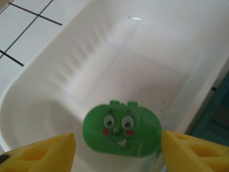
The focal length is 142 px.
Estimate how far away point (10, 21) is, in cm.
29.4
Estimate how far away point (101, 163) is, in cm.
16.3
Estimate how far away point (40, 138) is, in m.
0.162
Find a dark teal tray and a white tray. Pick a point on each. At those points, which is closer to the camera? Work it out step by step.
Dark teal tray: pixel (214, 118), depth ≈ 15.6 cm
White tray: pixel (150, 54), depth ≈ 20.3 cm
Comparison: 15.6 < 20.3
Closer to the camera: dark teal tray
